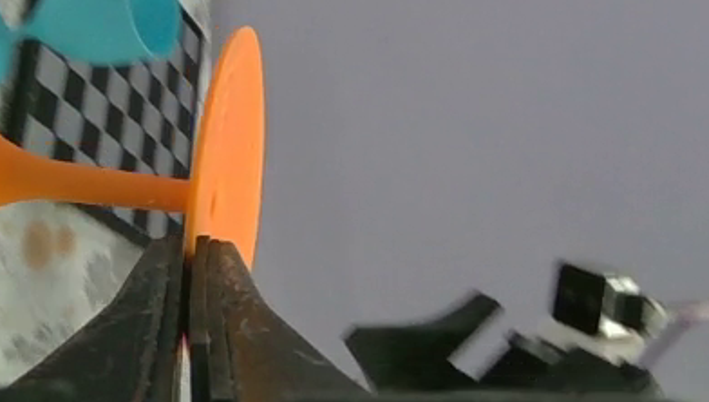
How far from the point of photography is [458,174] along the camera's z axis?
0.978 meters

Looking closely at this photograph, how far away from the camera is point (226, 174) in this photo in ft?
0.492

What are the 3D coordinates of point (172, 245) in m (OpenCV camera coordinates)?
(-0.031, 0.008, 0.130)

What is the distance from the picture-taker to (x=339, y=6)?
104.6 centimetres

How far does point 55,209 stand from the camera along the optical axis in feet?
2.239

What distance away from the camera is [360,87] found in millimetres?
1025

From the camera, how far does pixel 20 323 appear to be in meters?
0.624

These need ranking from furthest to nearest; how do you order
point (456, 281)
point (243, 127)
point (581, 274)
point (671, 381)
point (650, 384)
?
point (456, 281) → point (671, 381) → point (581, 274) → point (650, 384) → point (243, 127)

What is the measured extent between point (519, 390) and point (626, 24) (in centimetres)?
58.7

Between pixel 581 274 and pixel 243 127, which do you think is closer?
pixel 243 127

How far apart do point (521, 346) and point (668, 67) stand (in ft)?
1.745

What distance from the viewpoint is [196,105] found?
94.7 cm

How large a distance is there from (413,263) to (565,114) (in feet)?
0.809

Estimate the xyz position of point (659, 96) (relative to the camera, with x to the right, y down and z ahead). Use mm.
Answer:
(331, -118, 933)

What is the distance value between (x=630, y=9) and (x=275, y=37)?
1.429 ft

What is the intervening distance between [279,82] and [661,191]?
475 millimetres

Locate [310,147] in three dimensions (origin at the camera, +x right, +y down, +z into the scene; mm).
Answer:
(-62, -71, 1031)

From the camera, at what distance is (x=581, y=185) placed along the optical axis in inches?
37.10

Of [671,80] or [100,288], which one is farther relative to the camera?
[671,80]

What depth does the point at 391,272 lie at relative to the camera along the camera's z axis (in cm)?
98.4

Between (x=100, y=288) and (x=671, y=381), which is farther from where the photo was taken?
(x=671, y=381)

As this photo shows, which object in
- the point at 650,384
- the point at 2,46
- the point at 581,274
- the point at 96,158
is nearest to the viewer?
the point at 650,384

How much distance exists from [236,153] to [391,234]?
83.9cm
